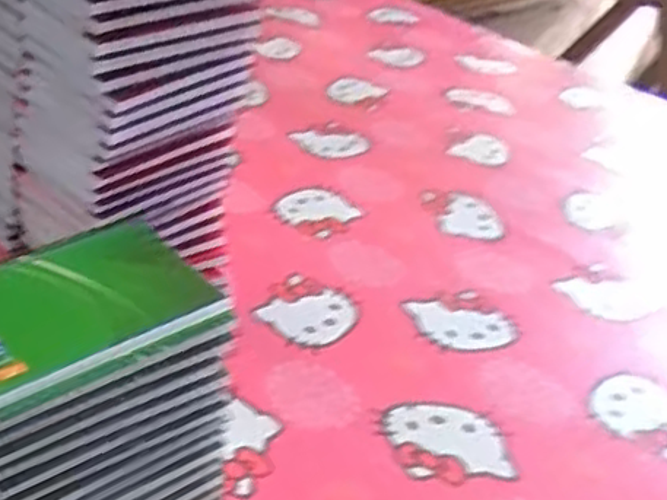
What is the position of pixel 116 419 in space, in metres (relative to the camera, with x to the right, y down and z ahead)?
(-0.102, 0.080, 0.388)

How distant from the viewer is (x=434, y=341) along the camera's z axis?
677mm

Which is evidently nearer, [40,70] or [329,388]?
[40,70]

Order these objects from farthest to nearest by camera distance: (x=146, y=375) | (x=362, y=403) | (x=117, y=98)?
1. (x=362, y=403)
2. (x=117, y=98)
3. (x=146, y=375)

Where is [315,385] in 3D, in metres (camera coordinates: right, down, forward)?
(-0.013, 0.097, 0.610)

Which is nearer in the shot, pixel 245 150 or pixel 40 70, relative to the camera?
pixel 40 70

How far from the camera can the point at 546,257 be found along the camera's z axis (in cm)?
82.0

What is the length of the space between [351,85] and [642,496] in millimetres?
622

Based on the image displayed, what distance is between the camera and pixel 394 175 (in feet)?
2.90

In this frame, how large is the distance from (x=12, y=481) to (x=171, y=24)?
297 mm

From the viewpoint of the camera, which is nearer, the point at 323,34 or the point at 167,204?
the point at 167,204

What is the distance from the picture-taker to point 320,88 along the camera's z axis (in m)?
1.04

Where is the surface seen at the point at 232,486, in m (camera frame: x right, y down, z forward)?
(-0.061, 0.145, 0.514)

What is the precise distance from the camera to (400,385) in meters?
0.62

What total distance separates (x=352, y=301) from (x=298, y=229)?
0.361 ft

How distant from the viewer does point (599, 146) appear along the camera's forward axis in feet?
3.52

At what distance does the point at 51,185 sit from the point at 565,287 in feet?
1.47

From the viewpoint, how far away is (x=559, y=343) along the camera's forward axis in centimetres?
70.9

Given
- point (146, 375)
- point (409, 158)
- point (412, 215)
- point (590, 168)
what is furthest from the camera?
point (590, 168)

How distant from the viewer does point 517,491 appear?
22.22 inches

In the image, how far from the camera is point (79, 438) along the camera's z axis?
37.6 cm

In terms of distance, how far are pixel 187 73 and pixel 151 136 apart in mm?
47

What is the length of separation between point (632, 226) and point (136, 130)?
1.877ft
